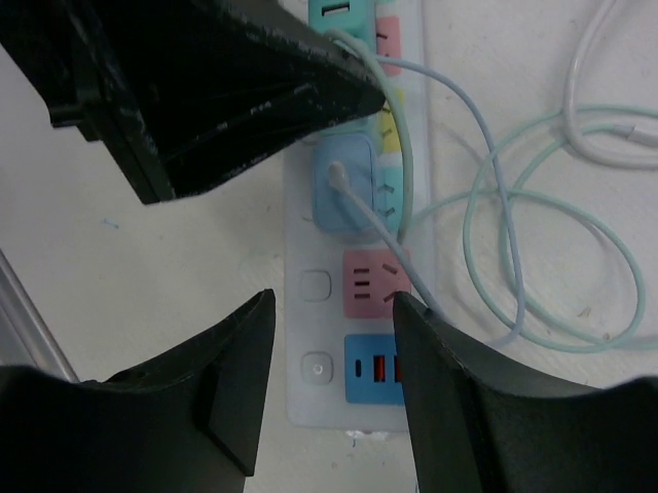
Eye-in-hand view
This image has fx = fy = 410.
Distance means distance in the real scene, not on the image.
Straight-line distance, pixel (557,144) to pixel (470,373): 186 millimetres.
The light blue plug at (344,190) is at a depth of 163 millimetres.
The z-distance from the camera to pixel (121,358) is 263 millimetres.
